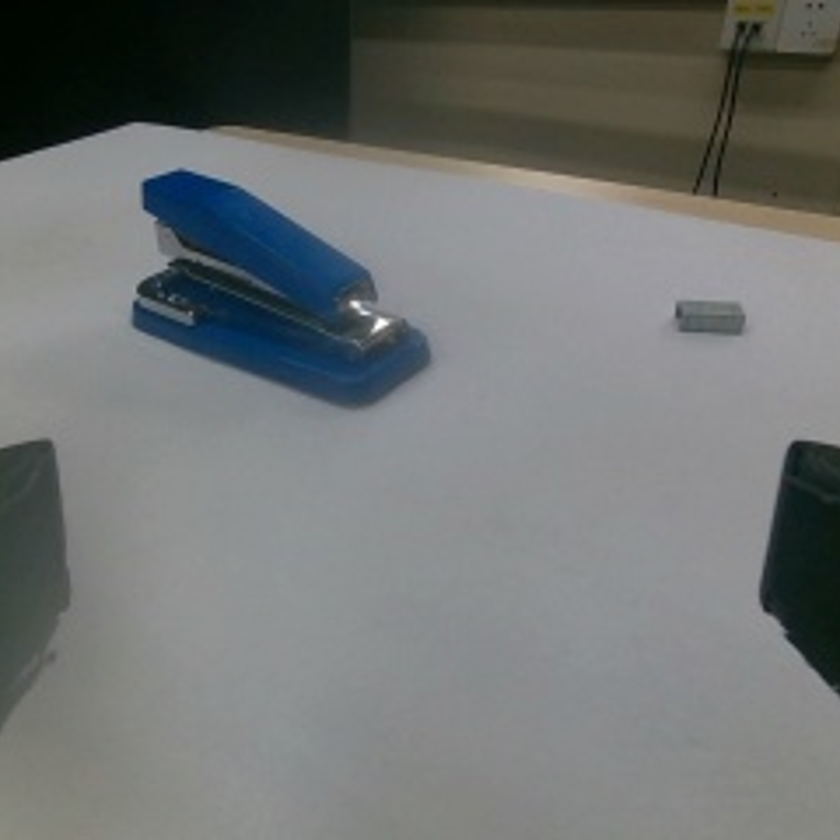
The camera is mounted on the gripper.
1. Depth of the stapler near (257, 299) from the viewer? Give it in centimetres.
30
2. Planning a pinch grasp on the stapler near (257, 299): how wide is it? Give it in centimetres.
6
